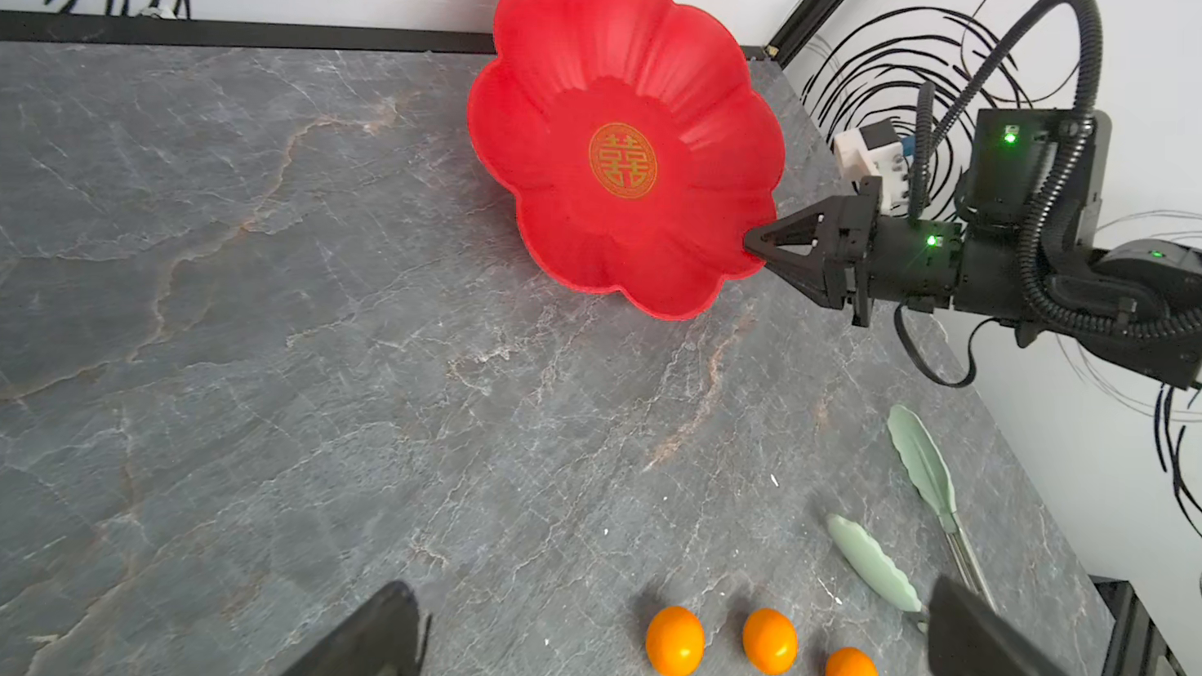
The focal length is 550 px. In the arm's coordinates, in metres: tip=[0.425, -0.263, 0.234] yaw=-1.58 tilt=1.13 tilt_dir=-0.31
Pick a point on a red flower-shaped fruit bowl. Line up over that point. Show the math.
Red flower-shaped fruit bowl: pixel (626, 135)
Where the gripper would land: (418, 654)
Offset right in the image ≈ 0.073 m
Offset up in the image ≈ 0.326 m
Image right, in the arm's axes = (cos(yaw), sin(yaw)) = (cos(-1.58), sin(-1.58)) = (-0.009, -1.000)
Image up, in the arm's axes = (-sin(yaw), cos(yaw)) = (1.000, -0.009)
Move = offset right × image right + offset up × image up = 0.073 × (-0.009, -1.000) + 0.326 × (1.000, -0.009) = (0.325, -0.076) m
New position = tip + move = (0.425, -0.263) + (0.325, -0.076) = (0.750, -0.339) m
Length of the move = √(0.325² + (-0.076)²) = 0.334 m
Lined up before moving (within 0.02 m)? 0.334 ≥ 0.02, so no
